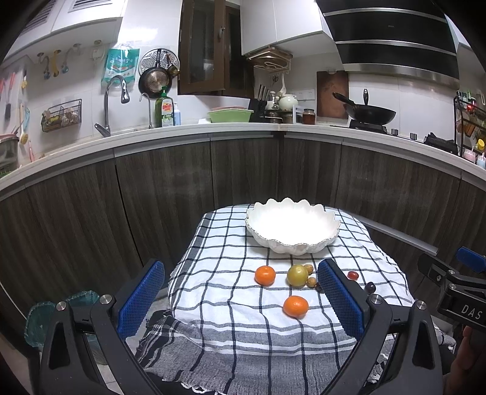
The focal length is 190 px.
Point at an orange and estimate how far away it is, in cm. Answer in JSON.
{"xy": [264, 275], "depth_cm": 36.9}
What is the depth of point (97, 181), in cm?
50.6
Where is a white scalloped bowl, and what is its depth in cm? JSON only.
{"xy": [287, 227], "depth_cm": 60.0}
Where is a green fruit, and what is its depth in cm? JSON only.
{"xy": [297, 275], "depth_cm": 35.6}
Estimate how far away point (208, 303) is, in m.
0.32
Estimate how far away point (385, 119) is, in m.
0.68
